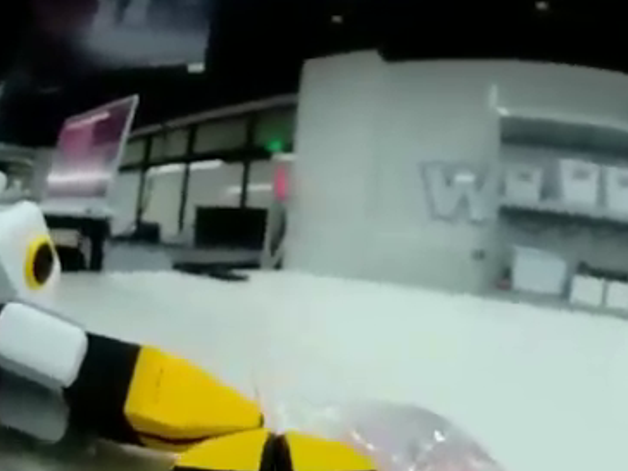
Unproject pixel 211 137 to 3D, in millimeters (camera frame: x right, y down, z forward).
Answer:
(-1291, -1288, 4482)

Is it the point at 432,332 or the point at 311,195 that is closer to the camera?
the point at 432,332

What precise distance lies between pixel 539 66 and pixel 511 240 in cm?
153.4

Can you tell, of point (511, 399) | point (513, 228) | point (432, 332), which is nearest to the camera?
point (511, 399)

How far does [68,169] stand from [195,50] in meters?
0.418

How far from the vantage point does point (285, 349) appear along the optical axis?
1.158 feet

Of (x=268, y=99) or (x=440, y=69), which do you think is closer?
(x=440, y=69)

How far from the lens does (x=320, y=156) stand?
3.151 meters

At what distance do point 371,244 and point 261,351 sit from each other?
2.690m

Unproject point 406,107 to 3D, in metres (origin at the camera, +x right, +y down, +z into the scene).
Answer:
(0.806, -1.091, 2.942)

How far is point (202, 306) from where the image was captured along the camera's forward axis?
1.689 feet

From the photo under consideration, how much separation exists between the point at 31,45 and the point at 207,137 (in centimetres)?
396.0

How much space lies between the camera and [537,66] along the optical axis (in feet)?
8.062

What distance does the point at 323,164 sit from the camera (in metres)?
3.134

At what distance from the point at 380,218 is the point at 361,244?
263 millimetres

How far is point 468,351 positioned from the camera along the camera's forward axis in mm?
410

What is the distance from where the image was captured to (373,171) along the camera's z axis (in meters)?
2.990

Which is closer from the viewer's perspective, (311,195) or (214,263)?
(214,263)

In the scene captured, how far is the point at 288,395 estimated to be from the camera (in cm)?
23.7

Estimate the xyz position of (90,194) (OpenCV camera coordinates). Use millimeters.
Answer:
(-455, -94, 651)

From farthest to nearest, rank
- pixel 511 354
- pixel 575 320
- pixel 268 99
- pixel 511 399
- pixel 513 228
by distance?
pixel 268 99 → pixel 513 228 → pixel 575 320 → pixel 511 354 → pixel 511 399

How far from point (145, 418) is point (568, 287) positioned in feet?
8.728

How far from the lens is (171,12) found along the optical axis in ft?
2.128
